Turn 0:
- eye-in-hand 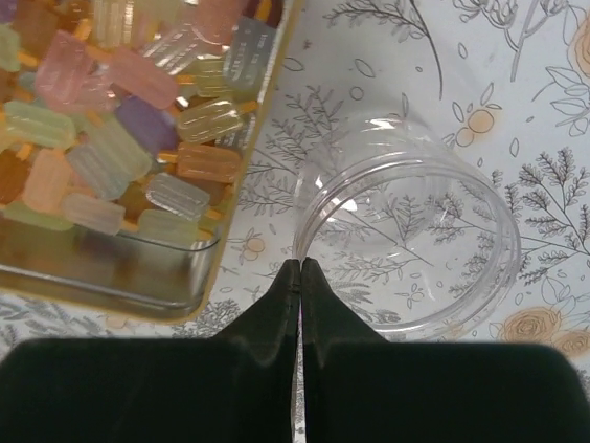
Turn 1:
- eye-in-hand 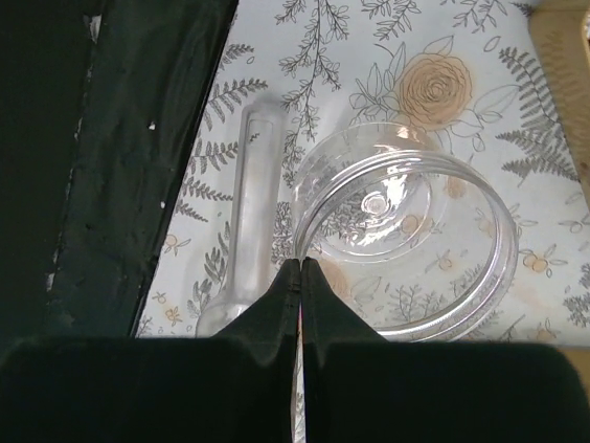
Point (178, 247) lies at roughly 11.1 inches from the camera.
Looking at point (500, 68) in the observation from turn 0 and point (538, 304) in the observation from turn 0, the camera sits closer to point (500, 68) in the observation from turn 0.
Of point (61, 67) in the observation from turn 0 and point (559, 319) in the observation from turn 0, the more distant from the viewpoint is point (559, 319) in the observation from turn 0.
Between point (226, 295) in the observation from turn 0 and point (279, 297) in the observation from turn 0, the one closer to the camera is point (279, 297) in the observation from turn 0.
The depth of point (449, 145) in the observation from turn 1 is 9.1 inches.
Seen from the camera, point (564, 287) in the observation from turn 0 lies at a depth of 9.9 inches.
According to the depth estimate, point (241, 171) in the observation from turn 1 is 9.1 inches from the camera.
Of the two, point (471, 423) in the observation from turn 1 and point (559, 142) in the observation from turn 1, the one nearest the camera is point (471, 423) in the observation from turn 1.
